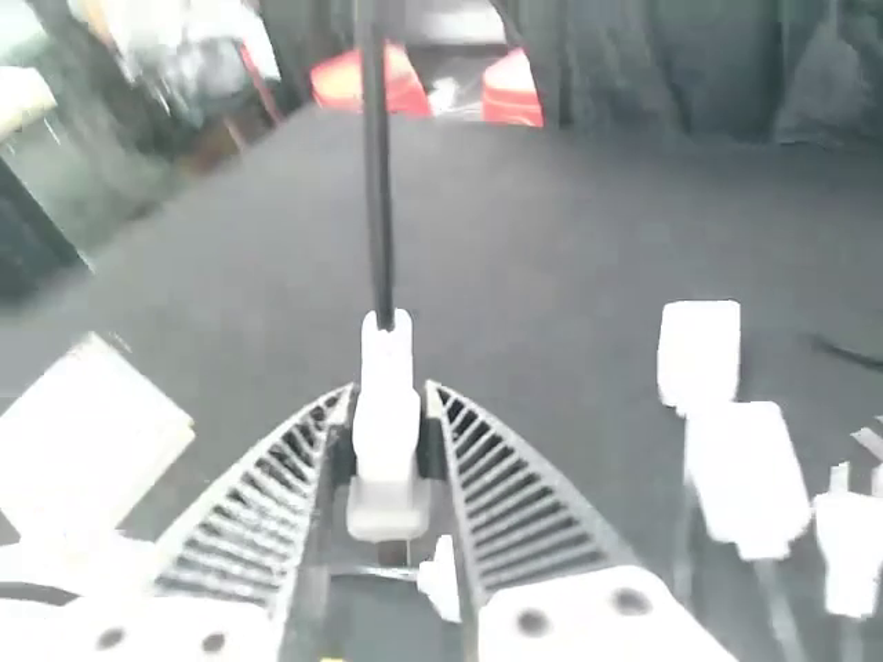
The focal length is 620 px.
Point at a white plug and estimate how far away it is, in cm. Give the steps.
Pixel: (740, 461)
Edge pixels: (721, 405), (771, 558)
Size in the image = √((771 - 721)² + (558 - 405)²) = 161 px
True size ≈ 5.6 cm
Distance from the camera = focal length × true size / size in the image = 620 × 5.6 / 161 = 21.6 cm
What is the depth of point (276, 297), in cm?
46.3
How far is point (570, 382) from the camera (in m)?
0.310
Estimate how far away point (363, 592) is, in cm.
26.4
